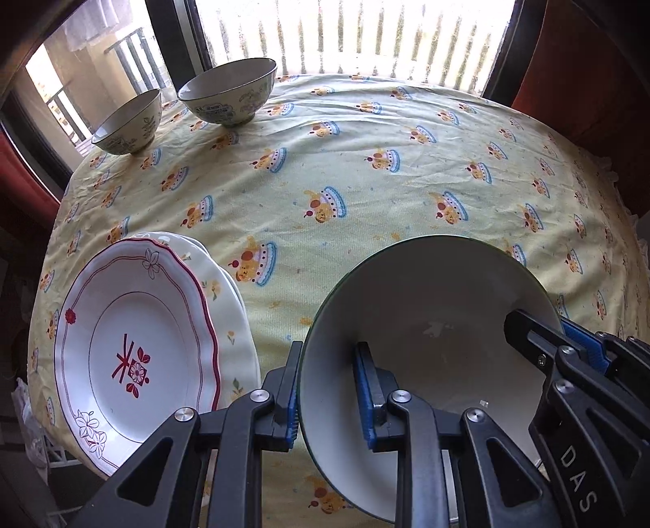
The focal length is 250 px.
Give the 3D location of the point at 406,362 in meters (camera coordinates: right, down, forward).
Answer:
(0.040, 0.039, 0.117)

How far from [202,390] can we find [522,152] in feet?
1.54

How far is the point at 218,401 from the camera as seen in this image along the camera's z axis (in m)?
0.11

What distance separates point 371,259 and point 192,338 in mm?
104

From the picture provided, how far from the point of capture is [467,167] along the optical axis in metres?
0.23

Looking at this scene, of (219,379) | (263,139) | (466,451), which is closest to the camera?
(466,451)

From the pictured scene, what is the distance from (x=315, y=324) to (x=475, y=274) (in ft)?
0.26

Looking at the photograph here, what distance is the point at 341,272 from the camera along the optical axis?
186 millimetres

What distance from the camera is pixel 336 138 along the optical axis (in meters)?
0.24

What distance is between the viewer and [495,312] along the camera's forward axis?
105 mm

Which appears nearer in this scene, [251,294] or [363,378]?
[363,378]

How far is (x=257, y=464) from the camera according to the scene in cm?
5.4

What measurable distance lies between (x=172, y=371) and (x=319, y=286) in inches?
4.77

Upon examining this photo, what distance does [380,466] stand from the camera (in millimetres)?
86

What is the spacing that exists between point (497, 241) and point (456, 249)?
142 millimetres

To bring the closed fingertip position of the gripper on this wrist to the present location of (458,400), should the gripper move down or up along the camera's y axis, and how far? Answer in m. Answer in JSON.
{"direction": "down", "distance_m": 0.028}

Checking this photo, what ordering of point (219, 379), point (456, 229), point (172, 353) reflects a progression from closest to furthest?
point (219, 379) < point (172, 353) < point (456, 229)

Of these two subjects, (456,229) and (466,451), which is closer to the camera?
(466,451)

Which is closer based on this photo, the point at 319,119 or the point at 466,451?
the point at 466,451

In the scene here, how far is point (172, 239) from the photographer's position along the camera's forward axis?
5.92 inches

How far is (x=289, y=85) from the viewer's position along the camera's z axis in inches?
11.60

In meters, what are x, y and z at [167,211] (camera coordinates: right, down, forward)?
(-0.163, -0.074, 0.210)

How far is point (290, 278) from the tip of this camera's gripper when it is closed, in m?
0.07

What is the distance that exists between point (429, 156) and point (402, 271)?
0.20 meters

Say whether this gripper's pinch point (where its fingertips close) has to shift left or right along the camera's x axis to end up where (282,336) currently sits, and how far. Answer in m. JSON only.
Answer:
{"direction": "left", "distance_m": 0.031}

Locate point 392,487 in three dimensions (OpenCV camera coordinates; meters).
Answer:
(0.028, 0.088, 0.079)

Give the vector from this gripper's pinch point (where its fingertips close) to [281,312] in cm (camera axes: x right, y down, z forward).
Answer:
(-3.2, -1.4, 4.4)
